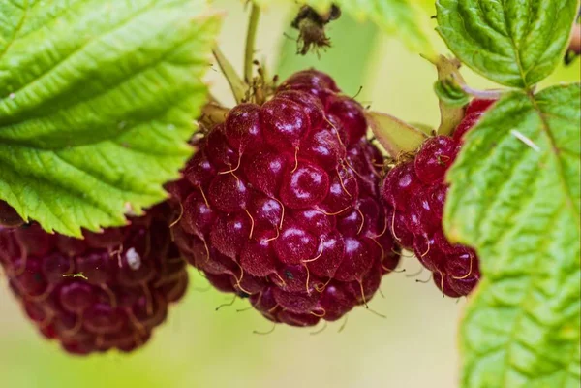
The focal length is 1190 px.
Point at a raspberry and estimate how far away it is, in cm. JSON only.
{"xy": [290, 206], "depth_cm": 10.0}
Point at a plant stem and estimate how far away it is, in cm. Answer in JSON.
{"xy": [251, 42], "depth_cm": 11.2}
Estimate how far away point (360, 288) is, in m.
0.106
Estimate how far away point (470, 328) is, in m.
0.085
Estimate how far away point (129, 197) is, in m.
0.091
